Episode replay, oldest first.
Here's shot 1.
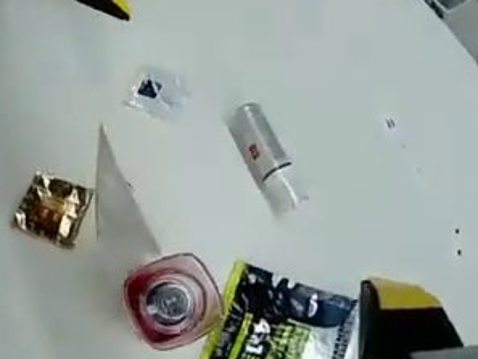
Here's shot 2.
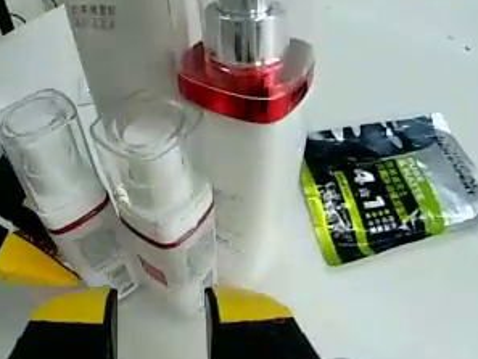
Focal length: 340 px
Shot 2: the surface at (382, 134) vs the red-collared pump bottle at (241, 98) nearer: the red-collared pump bottle at (241, 98)
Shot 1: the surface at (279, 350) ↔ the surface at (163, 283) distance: 20.8 cm
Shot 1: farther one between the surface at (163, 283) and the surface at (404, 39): the surface at (404, 39)
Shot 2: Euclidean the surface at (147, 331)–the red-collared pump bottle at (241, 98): 13.5 cm
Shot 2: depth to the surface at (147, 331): 16.3 cm
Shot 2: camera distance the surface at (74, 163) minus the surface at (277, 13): 2.2 cm
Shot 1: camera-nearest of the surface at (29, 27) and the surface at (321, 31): the surface at (29, 27)
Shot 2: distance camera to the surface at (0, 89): 32.6 cm
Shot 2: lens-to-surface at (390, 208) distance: 21.3 cm
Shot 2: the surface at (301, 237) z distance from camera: 20.4 cm
